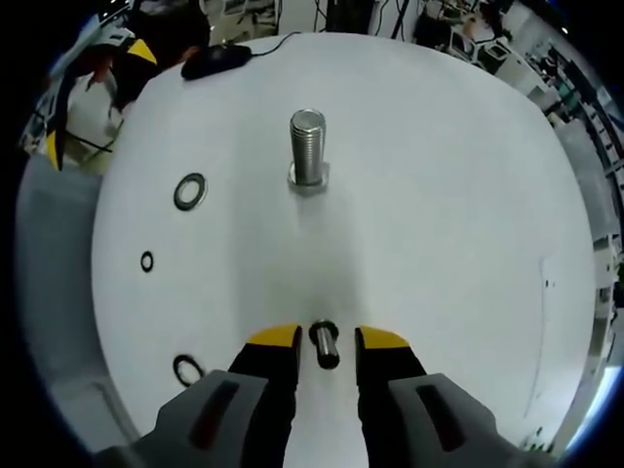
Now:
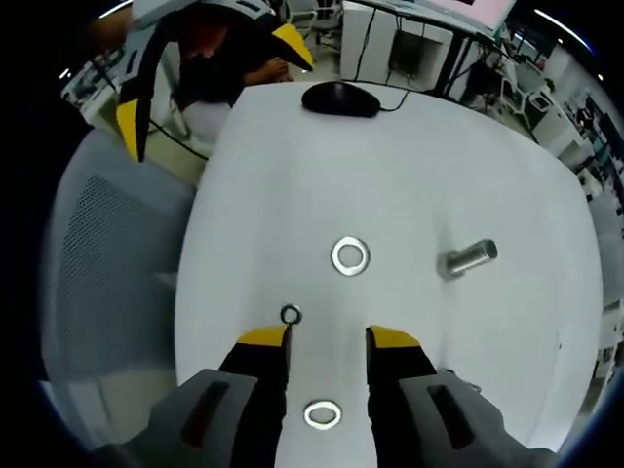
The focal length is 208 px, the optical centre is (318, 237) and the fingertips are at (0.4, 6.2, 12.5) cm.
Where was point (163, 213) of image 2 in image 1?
[81, 206]
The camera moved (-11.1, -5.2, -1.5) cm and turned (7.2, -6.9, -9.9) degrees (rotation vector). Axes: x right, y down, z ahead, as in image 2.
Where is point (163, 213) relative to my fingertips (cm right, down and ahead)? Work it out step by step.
Same point in image 1: (81, 206)
Lens distortion: too large to triangulate
Depth by eye: about 18.4 cm
Right of the camera: about -17.5 cm
Down from the camera: about -2.8 cm
From the fingertips = (right, down, depth) - fingertips = (-17.5, -2.8, 18.4) - (0.4, 6.2, 12.5) = (-17.9, -9.0, 5.9) cm
Would closing now pinch that exact spot? no
